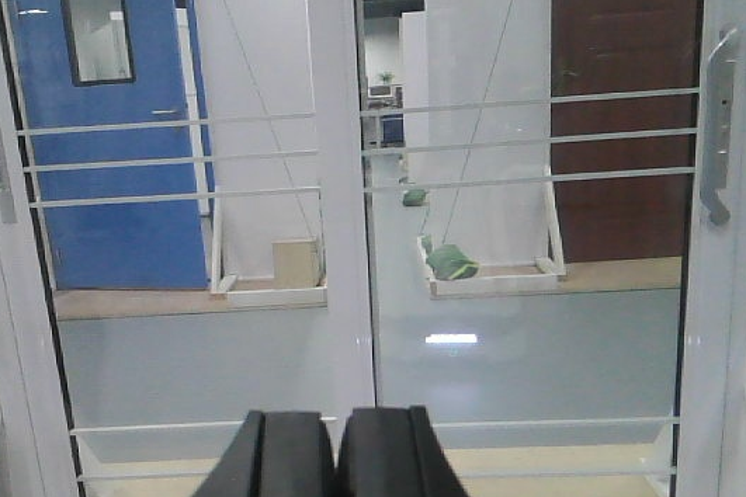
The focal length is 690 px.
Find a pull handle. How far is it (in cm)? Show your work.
Position in the image: (722, 58)
Edges: (713, 223), (723, 30)
Size in pixels = √((723 − 713)² + (223 − 30)²) = 193 px
True size ≈ 32.0 cm
Distance from the camera = focal length × true size / size in pixels = 690 × 32.0 / 193 = 114.4 cm
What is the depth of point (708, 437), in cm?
132.7
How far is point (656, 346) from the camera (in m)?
1.314
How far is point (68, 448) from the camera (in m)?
1.454
